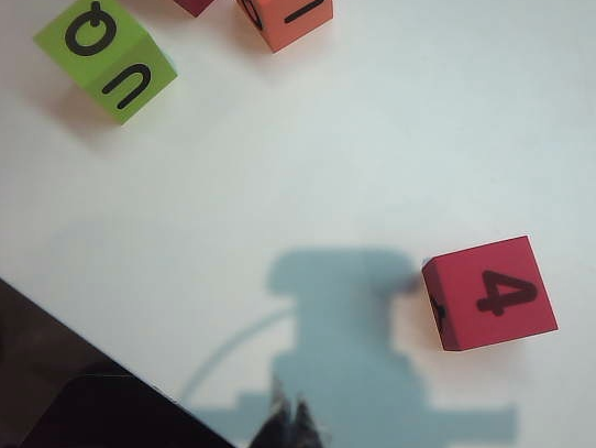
Needed: the hand-frame displacement taking the fingertips to the lime-green foam cube at pixel (101, 45). -> 136 millimeters left; 14 millimeters up; 242 millimeters forward
What is the depth value of the lime-green block at pixel (142, 72)? -> approximately 318 millimeters
How big is the sideways gap from the hand to the red cube at pixel (487, 293), and which way? -> 83 millimeters right
Left or right of the claw is the lime-green block at pixel (142, 72)? -> left
